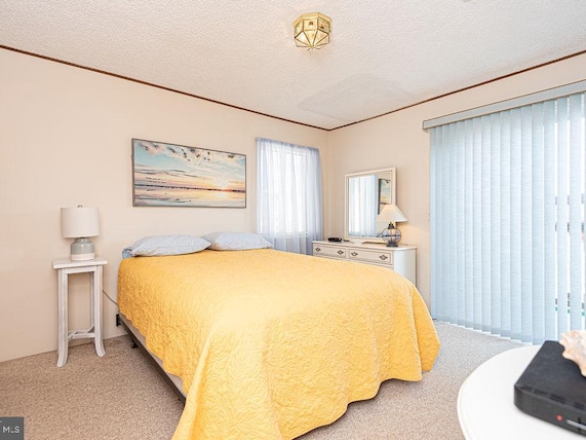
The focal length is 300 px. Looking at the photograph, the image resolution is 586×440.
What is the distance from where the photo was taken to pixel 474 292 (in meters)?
3.14

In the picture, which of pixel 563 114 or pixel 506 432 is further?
pixel 563 114

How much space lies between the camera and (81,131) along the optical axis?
106 inches

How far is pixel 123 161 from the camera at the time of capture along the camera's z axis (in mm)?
2909

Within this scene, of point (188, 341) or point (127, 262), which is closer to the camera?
point (188, 341)

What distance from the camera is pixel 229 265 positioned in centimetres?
228

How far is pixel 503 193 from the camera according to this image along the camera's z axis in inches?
116

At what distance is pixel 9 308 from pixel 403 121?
4.36m

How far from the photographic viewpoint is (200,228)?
134 inches

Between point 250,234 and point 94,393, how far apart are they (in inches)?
77.2

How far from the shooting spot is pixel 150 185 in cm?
304

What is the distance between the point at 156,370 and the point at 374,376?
56.6 inches

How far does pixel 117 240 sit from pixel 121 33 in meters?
1.76

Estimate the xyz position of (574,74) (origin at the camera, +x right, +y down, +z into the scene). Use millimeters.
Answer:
(2317, -1200, 2609)

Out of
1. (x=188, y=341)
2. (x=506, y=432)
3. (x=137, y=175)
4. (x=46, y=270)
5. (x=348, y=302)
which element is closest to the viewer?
(x=506, y=432)

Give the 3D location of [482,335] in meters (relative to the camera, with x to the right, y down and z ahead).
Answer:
(1.80, 1.10, 2.97)

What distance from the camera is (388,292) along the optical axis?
1.92 metres

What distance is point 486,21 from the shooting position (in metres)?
2.16

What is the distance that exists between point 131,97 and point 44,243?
1.57 meters

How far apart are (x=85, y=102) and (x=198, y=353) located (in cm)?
263

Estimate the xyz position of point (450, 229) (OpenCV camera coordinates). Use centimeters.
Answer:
(168, 11, 334)

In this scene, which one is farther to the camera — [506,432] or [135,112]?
[135,112]

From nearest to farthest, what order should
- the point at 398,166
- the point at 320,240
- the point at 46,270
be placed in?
1. the point at 46,270
2. the point at 398,166
3. the point at 320,240
